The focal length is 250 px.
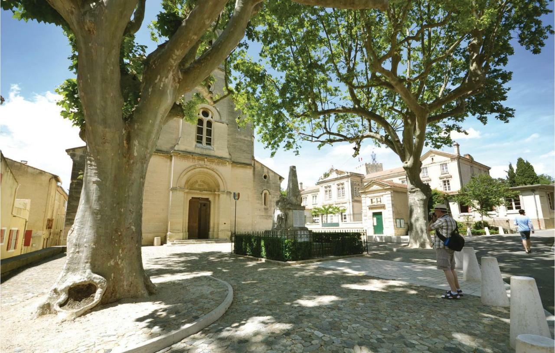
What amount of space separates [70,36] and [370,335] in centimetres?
970

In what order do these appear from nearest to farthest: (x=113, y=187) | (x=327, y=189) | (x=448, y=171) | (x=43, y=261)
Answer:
(x=113, y=187)
(x=43, y=261)
(x=448, y=171)
(x=327, y=189)

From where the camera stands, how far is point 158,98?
17.5ft

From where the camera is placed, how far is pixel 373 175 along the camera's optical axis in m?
49.5

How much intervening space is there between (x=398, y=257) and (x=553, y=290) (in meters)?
5.83

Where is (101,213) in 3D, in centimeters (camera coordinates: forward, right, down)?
(468, -324, 68)

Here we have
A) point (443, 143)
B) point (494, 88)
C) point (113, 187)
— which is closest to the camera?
point (113, 187)

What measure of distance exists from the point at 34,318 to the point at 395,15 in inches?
576

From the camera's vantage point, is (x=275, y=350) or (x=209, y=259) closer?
(x=275, y=350)

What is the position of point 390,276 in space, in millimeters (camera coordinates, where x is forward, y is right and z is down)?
(7242, 3215, 2857)

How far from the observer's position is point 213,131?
72.6 ft

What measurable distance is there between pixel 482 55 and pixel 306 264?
519 inches

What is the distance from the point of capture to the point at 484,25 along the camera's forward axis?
927 centimetres

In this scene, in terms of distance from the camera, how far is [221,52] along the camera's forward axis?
607 centimetres

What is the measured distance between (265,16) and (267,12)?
0.22 meters

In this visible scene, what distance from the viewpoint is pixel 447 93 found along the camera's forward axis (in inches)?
584

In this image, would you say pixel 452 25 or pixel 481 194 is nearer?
pixel 452 25

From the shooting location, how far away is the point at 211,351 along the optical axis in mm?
3203

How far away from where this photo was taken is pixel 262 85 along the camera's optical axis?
14359mm

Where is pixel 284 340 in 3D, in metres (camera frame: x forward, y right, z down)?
(3.46, 0.10, 2.23)

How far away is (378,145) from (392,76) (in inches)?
316

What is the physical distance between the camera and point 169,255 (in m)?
12.7

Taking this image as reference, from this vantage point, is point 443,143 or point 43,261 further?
point 443,143
